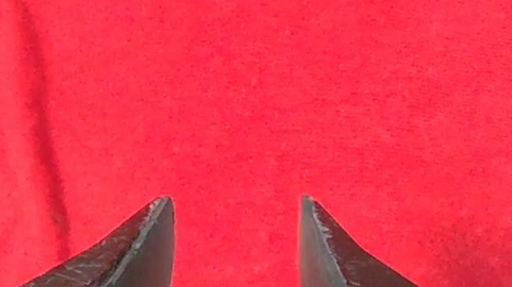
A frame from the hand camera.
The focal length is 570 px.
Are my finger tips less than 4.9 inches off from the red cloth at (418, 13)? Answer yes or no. No.
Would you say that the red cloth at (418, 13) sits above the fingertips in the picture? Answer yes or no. Yes.
